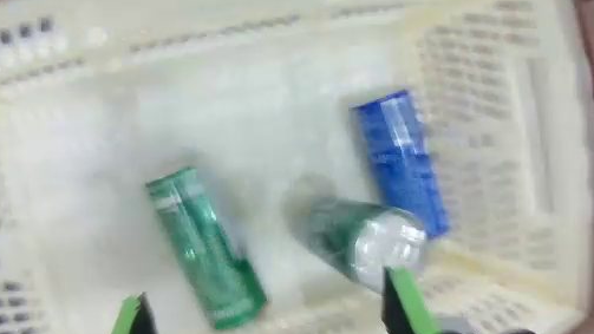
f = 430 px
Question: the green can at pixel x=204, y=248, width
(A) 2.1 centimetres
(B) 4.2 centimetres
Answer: B

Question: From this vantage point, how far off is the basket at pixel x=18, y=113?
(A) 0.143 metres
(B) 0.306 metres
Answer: B

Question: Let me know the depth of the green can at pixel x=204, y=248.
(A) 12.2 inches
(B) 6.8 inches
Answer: A

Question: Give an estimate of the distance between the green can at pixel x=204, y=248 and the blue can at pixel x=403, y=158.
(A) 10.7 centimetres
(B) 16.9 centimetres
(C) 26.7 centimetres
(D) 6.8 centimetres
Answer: B

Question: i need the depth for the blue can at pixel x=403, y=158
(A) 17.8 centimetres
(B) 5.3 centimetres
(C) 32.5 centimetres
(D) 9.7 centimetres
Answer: C

